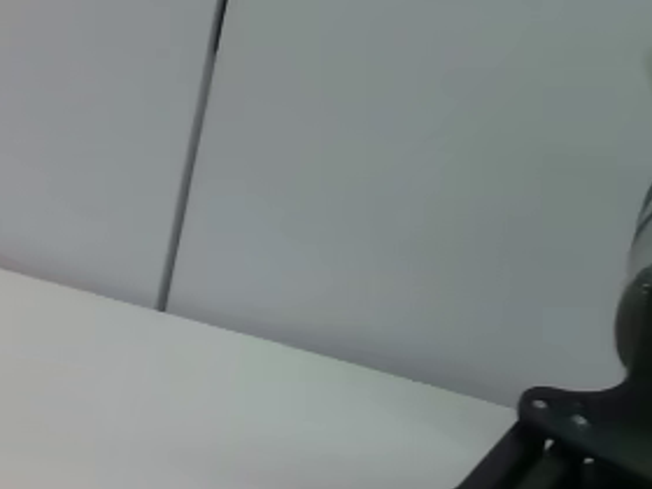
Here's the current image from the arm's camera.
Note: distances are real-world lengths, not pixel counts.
> What distance is there between the spot at pixel column 420, row 445 and the spot at pixel column 296, row 17?
Roughly 25.5 cm.
> Depth reading at the spot at pixel column 264, row 33?
Roughly 81.8 cm.
> What distance is the spot at pixel column 404, row 341 from the camera at?
Roughly 84.4 cm.
> Measure the straight-line distance from the spot at pixel column 410, row 266 to the spot at pixel column 359, row 133.
Roughly 8.4 cm.
> camera to the spot at pixel column 420, row 445 distance pls
Roughly 73.9 cm.
> Guess how far the spot at pixel column 410, row 266 is from the lens.
Roughly 83.4 cm.
> Let me know the depth of the spot at pixel column 12, row 250.
Roughly 87.1 cm.
> Quick one: depth of the spot at pixel column 296, row 17?
Roughly 81.3 cm.
